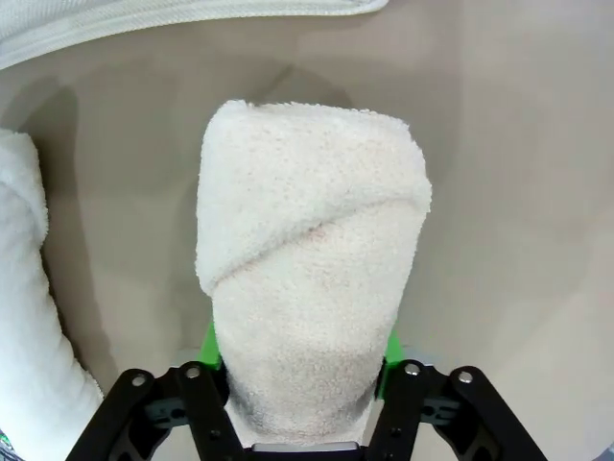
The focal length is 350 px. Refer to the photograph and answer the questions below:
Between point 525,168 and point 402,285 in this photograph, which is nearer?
point 402,285

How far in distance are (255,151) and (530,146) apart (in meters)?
0.13

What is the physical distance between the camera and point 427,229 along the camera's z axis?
15.6 cm

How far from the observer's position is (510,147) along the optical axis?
0.14 metres

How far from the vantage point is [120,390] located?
89 millimetres

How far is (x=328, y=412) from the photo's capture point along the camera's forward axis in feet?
0.36

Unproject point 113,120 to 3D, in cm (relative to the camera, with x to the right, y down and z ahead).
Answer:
(-9.8, -5.9, 15.1)

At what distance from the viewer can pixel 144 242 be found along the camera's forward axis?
0.552 feet

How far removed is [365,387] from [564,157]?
145 mm

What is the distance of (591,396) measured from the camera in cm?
18.1

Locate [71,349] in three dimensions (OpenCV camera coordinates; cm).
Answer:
(-15.7, 7.3, 18.7)

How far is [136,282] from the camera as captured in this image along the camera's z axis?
0.576 feet

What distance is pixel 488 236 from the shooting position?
15.5 cm

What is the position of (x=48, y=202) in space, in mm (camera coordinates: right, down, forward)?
(-153, -21, 166)

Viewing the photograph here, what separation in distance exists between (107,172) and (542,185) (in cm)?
22.0

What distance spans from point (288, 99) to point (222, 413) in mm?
123

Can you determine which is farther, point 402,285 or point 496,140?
point 496,140

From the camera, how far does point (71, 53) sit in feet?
0.46

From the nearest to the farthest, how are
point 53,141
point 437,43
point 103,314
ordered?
point 437,43 → point 53,141 → point 103,314

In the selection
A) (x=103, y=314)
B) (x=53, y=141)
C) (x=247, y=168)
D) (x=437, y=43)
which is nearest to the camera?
(x=247, y=168)

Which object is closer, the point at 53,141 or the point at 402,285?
the point at 402,285

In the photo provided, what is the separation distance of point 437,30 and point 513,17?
43 millimetres

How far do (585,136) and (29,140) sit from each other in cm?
29.9
